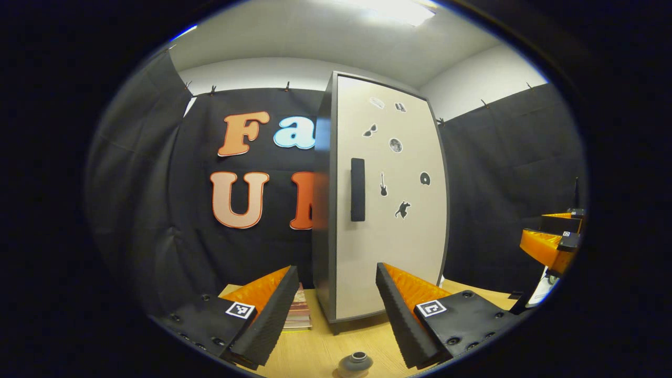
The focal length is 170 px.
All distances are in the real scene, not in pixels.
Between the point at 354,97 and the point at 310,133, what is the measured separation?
1.690ft

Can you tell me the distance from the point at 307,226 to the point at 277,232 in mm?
153

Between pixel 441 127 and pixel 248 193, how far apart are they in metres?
1.634

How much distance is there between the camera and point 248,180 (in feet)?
2.482

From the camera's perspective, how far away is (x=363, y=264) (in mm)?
366

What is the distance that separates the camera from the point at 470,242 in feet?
2.941

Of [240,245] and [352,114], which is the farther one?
[240,245]

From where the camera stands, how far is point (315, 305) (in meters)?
0.571

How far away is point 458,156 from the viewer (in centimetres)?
106.9

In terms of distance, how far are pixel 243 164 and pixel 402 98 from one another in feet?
2.588

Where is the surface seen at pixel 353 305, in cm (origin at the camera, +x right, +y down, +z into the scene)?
(5.0, 34.5, 34.9)

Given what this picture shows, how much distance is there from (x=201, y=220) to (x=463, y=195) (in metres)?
1.731

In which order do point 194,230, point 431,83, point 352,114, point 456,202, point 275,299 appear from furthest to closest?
point 431,83, point 456,202, point 194,230, point 352,114, point 275,299

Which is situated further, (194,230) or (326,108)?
(194,230)

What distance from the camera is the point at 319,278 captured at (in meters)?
0.465

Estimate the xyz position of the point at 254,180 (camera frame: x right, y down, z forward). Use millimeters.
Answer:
(-397, -61, 765)

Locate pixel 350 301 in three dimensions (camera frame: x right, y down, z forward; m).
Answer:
(0.043, 0.323, 0.349)

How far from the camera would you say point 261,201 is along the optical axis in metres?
0.764

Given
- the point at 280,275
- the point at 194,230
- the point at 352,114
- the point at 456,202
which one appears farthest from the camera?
the point at 456,202

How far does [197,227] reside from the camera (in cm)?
64.8

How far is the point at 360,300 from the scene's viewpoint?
0.354 meters

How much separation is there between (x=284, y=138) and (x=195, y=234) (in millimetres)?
775

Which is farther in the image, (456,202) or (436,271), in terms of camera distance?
(456,202)
